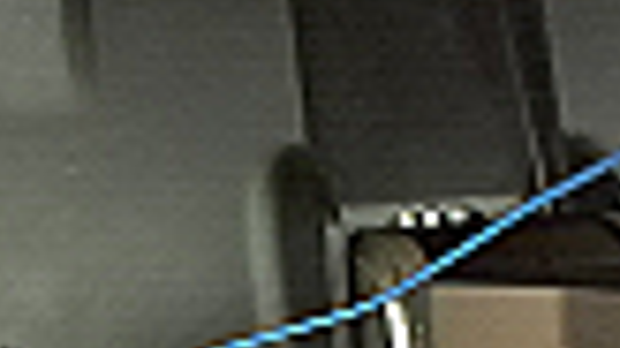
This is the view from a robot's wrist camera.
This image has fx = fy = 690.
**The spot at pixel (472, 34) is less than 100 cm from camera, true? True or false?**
True

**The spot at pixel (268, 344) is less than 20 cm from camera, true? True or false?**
False

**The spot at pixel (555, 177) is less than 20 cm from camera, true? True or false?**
False

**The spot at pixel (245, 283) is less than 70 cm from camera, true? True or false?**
True

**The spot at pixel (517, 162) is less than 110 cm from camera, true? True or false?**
True

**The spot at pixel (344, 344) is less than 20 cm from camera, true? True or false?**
False

